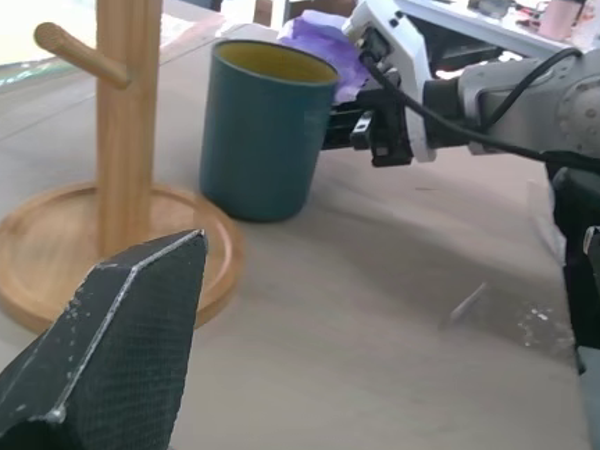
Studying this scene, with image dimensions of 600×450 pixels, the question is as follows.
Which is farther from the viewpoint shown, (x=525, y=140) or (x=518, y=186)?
(x=518, y=186)

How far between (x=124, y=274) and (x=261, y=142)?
0.787ft

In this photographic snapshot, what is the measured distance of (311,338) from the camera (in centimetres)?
27.3

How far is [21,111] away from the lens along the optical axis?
40.3 cm

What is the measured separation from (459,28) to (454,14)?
0.036 m

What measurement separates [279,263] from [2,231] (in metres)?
0.141

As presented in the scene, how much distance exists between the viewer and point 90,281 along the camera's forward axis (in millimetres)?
74

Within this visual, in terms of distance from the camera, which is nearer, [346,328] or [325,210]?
[346,328]

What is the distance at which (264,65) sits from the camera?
0.341m

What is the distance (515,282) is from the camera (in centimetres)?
34.5

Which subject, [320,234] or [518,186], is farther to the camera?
[518,186]

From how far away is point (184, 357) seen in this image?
0.090 m

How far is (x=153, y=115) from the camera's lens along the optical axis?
242mm

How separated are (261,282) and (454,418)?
121mm

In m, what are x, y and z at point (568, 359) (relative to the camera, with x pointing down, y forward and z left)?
(0.075, 0.296, -0.150)

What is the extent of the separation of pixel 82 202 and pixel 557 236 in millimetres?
320

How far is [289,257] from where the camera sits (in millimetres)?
326

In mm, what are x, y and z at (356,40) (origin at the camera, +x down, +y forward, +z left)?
(-112, 330, -34)

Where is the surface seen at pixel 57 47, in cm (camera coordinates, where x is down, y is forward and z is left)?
(-5.1, 16.3, 7.0)

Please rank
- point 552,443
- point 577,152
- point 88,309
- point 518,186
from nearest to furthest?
1. point 88,309
2. point 552,443
3. point 577,152
4. point 518,186

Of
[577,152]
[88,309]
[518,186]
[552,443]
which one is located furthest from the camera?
[518,186]

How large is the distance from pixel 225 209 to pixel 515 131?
18.1 cm

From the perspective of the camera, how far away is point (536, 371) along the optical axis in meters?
0.284
